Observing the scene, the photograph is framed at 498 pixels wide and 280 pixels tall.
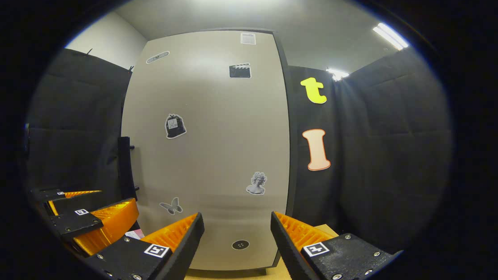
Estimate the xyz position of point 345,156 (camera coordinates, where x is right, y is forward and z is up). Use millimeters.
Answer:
(659, 807, -114)

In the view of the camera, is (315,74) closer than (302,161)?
No

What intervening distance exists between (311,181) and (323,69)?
1139mm

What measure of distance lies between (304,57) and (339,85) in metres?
0.461

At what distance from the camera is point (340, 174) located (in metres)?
0.798

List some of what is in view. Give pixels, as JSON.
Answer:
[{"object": "door handle", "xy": [125, 167]}, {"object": "cabinet door", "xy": [218, 166]}, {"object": "small round fitting", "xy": [240, 244]}]

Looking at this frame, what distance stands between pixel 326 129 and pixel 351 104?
329mm

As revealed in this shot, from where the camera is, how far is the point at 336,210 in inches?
28.99

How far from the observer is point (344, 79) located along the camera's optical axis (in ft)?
2.989

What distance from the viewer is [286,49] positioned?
115.5 cm

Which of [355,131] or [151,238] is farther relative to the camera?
[355,131]

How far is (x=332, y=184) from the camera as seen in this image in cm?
78.0

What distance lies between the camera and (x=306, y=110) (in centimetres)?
93.7

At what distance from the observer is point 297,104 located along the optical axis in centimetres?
95.3

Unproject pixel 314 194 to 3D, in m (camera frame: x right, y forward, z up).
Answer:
(0.416, 0.765, -0.373)

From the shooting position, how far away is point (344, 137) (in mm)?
850

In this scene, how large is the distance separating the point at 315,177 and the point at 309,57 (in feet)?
4.146

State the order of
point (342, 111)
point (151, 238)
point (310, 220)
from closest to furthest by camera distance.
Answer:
1. point (151, 238)
2. point (310, 220)
3. point (342, 111)
